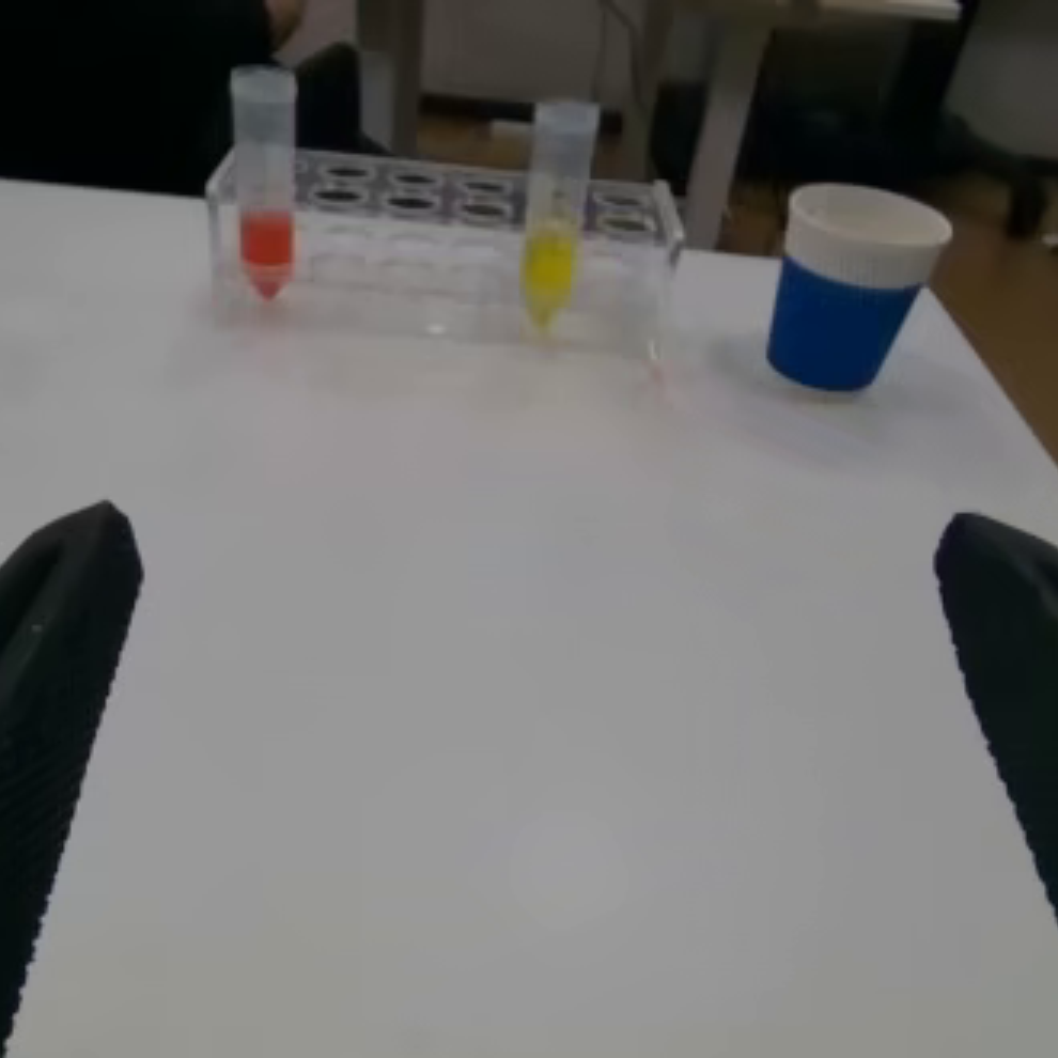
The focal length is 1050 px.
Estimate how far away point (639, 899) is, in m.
0.305
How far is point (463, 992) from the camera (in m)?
0.278
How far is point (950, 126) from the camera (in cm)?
295.8
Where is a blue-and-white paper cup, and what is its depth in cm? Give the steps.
Position in the image: (864, 245)
Endpoints: (844, 389), (874, 189)
Size in pixels = sqrt((874 - 844)^2 + (389 - 189)^2) = 202 px
Actual size ≈ 10.1 cm
Distance from the camera = focal length * actual size / size in pixels = 1050 * 10.1 / 202 = 52.5 cm
